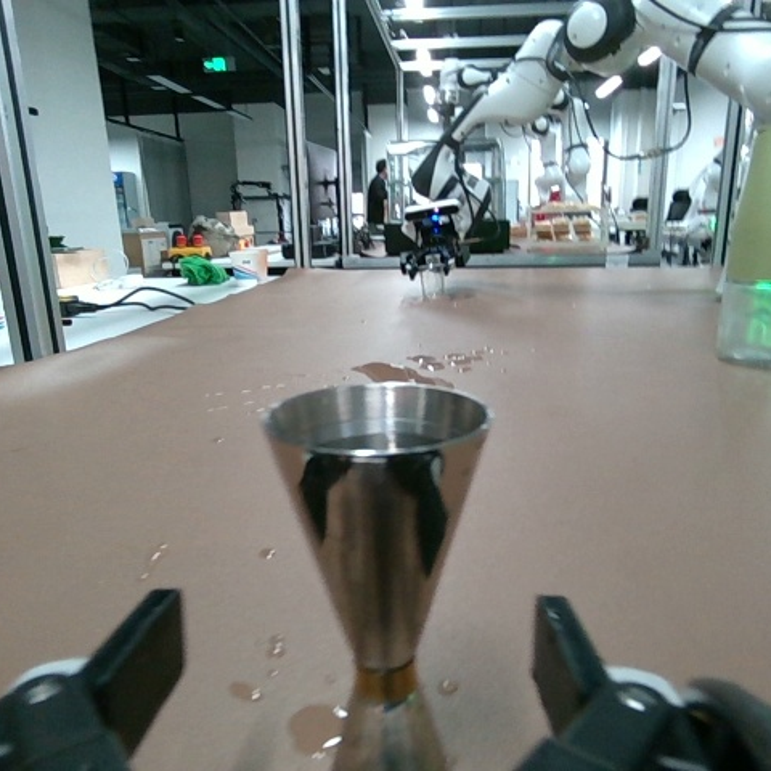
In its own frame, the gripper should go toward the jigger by 0.6 cm to the right and 5.2 cm up.
